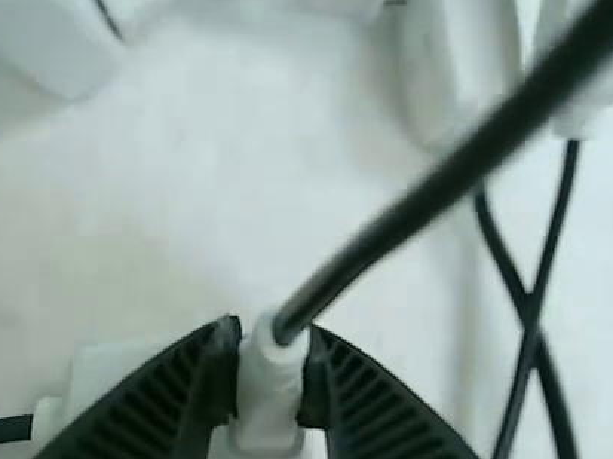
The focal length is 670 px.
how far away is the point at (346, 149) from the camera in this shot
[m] Approximately 0.176 metres
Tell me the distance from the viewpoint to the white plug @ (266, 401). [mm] Approximately 123 millimetres
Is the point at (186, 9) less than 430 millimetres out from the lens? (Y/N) Y
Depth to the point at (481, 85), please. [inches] Approximately 6.1 inches
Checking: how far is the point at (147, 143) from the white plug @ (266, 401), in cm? Approximately 7.8 centimetres
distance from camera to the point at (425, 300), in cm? Approximately 16.8 centimetres
